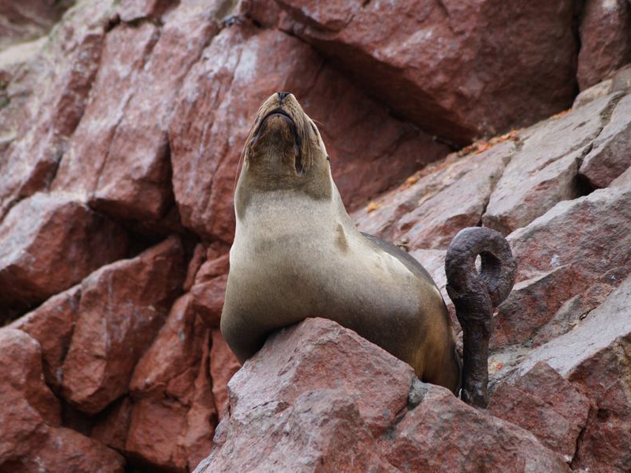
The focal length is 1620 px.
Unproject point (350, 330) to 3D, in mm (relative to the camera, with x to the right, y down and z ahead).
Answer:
(148, 400, 6907)

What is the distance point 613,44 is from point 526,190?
3.29 metres

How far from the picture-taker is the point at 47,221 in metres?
15.7

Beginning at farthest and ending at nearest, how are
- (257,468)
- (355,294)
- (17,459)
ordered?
(17,459)
(355,294)
(257,468)

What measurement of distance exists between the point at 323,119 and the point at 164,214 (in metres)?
1.90

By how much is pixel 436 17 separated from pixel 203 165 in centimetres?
251

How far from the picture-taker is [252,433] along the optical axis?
6.48 metres

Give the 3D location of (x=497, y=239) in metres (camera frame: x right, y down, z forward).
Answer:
(0.86, 0.01, 7.70)

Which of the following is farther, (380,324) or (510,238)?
(510,238)

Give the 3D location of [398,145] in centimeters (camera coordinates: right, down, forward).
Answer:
(77, -84, 1496)

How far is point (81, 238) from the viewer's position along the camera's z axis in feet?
52.2

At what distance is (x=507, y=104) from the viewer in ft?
46.5

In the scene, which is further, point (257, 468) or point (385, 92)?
point (385, 92)

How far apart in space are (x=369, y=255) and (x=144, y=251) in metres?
8.49

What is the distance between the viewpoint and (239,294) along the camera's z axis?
7.53 metres

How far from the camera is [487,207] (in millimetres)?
10771

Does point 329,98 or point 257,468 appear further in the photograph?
point 329,98

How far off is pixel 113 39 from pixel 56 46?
222cm

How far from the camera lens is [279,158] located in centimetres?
768

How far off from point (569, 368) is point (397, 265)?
1.14m

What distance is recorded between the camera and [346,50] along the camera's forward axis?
14.2m

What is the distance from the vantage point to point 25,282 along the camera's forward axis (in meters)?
15.4

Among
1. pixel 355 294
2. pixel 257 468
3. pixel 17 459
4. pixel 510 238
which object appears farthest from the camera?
pixel 17 459
